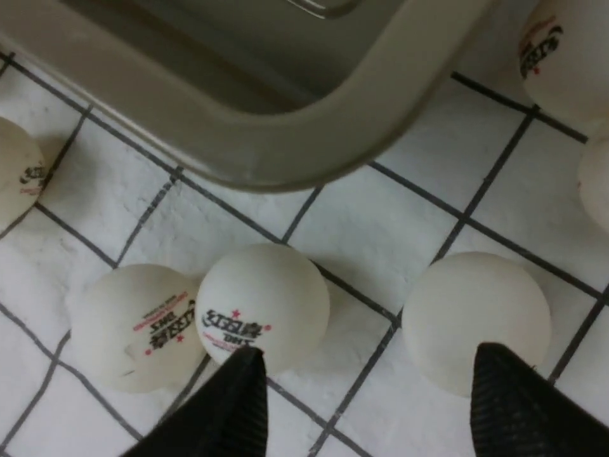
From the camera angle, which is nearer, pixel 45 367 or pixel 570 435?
pixel 570 435

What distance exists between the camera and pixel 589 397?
0.16 metres

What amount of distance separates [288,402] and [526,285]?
0.09 metres

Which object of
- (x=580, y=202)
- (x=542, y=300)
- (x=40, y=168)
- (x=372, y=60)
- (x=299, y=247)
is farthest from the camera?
(x=40, y=168)

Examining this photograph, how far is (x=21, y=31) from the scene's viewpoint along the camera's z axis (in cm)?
12.7

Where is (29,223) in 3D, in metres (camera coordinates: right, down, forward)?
(-0.104, -0.002, 0.228)

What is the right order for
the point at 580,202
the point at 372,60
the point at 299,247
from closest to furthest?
the point at 372,60, the point at 580,202, the point at 299,247

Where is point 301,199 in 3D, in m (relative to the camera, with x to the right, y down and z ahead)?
(-0.001, -0.010, 0.199)

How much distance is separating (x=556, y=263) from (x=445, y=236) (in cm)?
3.5

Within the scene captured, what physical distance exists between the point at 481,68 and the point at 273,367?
0.385ft

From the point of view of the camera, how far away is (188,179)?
0.694 feet

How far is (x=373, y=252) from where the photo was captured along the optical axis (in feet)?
0.62

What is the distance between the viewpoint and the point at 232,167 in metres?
0.11

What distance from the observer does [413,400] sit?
17.7 centimetres

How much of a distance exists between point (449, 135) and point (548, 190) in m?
0.04

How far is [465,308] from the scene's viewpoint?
5.86 inches

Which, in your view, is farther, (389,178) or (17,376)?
(17,376)

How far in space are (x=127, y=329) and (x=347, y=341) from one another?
6.7 cm

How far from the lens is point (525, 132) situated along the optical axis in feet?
0.59

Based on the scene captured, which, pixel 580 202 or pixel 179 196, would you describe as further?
pixel 179 196

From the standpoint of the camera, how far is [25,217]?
0.23 meters

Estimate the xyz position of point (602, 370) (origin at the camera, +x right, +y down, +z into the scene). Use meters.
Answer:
(0.088, 0.042, 0.164)

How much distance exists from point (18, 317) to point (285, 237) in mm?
106
